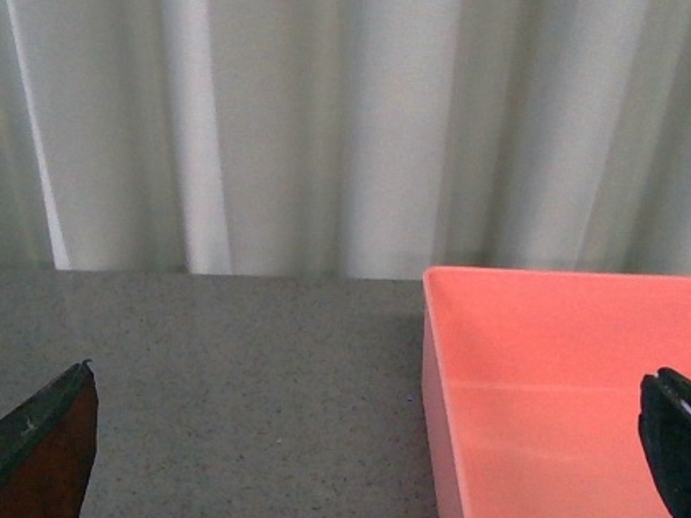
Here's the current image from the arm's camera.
(1) How much farther off is point [551, 203] than point [515, 344]?
[A] 182 millimeters [B] 112 millimeters [C] 479 millimeters [D] 295 millimeters
Solution: [B]
(2) How far back from the lens is point [446, 479]?
[A] 375 millimeters [B] 809 millimeters
Solution: [A]
(3) depth of point [586, 124]
[A] 984 millimeters [B] 337 millimeters [C] 576 millimeters [D] 197 millimeters
Solution: [C]
(4) Camera-to-point [453, 285] range?
[A] 485 millimeters [B] 292 millimeters
Solution: [A]
